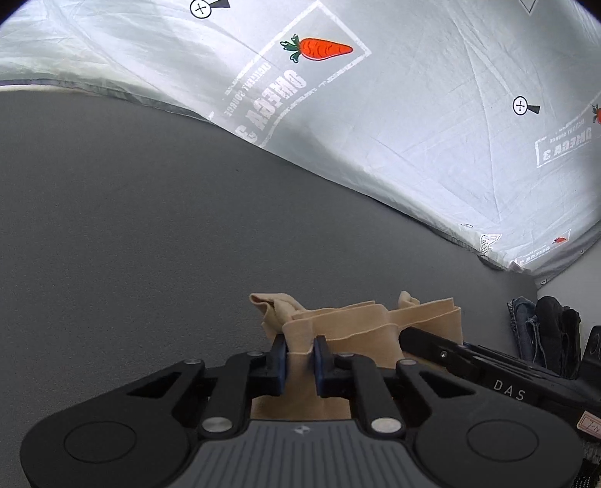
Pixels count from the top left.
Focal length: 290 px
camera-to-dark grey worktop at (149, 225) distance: 0.216 meters.
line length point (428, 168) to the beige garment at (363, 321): 0.319 meters.
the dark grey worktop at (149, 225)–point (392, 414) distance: 0.224 meters.
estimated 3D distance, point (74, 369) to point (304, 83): 0.350 meters.
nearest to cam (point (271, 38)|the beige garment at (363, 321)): The beige garment at (363, 321).
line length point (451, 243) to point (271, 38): 0.521 meters.
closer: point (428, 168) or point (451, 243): Point (428, 168).
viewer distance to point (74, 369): 0.123 meters.
